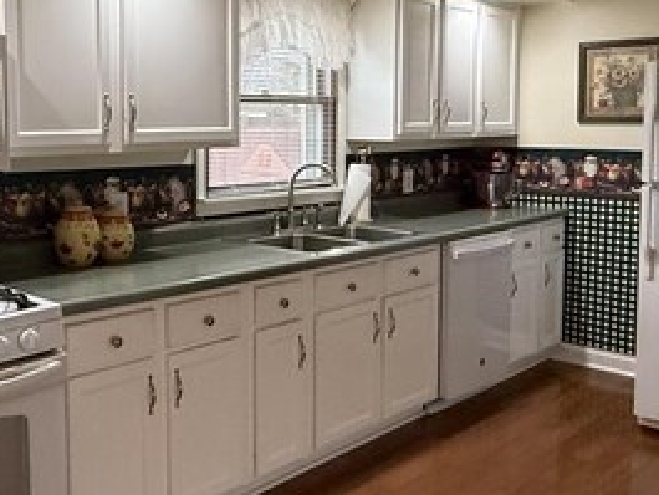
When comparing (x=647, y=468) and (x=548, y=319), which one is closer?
(x=647, y=468)

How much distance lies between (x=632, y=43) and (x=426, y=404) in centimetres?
220

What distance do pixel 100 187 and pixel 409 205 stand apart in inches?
80.5

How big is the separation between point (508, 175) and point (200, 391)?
9.20 ft

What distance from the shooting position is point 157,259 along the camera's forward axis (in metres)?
3.02

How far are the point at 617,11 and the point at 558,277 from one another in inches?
58.0

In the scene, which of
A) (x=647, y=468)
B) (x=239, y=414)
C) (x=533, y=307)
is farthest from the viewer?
(x=533, y=307)

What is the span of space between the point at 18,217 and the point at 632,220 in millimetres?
3224

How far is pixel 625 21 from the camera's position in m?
4.42

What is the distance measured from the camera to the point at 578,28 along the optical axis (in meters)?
4.59

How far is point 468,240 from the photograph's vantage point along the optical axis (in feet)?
12.8

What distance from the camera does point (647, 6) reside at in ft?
14.3

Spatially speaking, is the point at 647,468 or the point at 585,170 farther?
the point at 585,170

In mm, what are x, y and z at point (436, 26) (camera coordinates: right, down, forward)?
(536, -1143, 4147)

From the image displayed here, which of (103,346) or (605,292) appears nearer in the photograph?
(103,346)

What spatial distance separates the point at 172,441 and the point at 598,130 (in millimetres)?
3033

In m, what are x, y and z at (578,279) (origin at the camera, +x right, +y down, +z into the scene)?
(1.36, 0.16, 4.74)

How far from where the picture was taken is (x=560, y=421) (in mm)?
3978

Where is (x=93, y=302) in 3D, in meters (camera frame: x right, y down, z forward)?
(-0.70, 0.16, 2.31)

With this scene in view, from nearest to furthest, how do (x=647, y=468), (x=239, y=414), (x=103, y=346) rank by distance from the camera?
(x=103, y=346), (x=239, y=414), (x=647, y=468)

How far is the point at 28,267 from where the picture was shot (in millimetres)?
2740

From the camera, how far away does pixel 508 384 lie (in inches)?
177

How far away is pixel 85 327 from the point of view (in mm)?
2325
